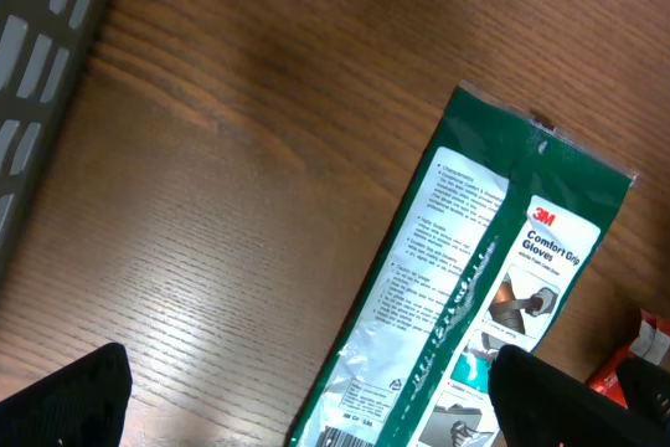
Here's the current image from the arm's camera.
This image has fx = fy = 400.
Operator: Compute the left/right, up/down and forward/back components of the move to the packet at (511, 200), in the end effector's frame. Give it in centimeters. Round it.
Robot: right by 13, down by 3 and forward by 17
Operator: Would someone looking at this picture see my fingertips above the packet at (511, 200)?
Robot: no
